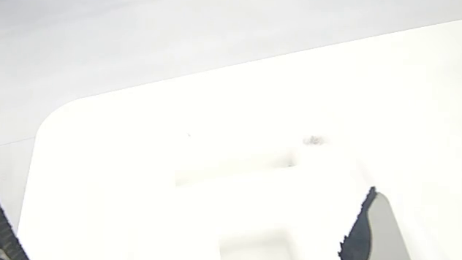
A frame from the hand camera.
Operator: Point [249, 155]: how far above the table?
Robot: Its height is 2.9 cm.
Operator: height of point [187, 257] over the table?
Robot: Its height is 3.2 cm.
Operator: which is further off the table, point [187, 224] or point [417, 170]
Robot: Point [187, 224] is higher.
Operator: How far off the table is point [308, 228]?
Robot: Its height is 3.5 cm.
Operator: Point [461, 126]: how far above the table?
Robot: Its height is 0.0 cm.
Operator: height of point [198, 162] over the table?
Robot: It's 2.7 cm up.
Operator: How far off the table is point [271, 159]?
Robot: Its height is 3.0 cm.
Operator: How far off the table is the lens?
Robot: The camera is at 24.0 cm.
